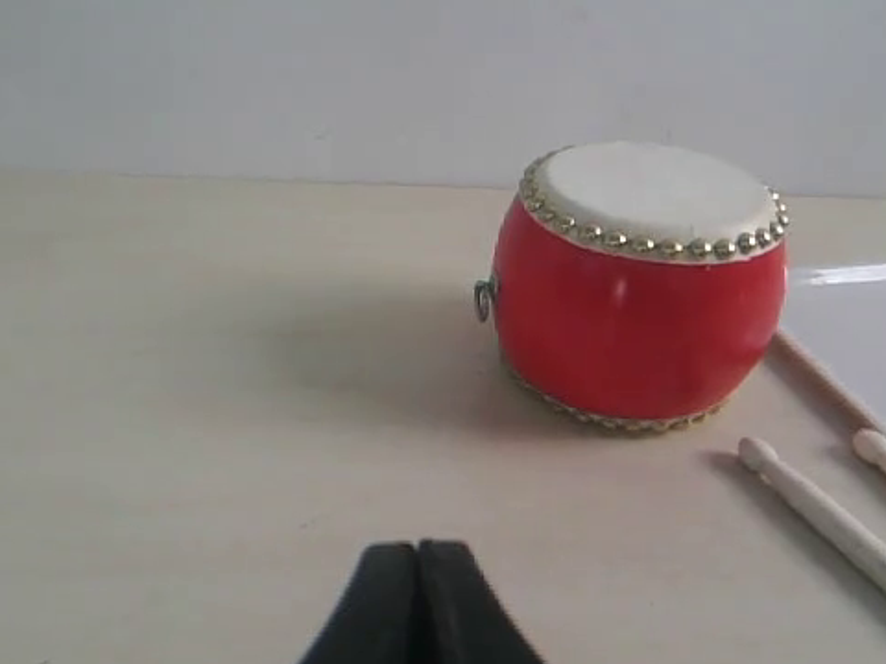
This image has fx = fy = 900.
Input: How wide must the gripper open to fit around the drum located at column 641, row 284?
[1] 0.134 meters
[2] 0.230 meters
[3] 0.393 meters
Output: 1
Input: I'd like the distance from the camera to the sticks located at column 872, row 556.
[1] 0.246 meters
[2] 0.373 meters
Output: 2
Input: how far away is the drum located at column 641, row 284 from the camera in this shot
[1] 0.172 meters
[2] 0.574 meters
[3] 0.257 meters
[4] 0.384 meters
Output: 4
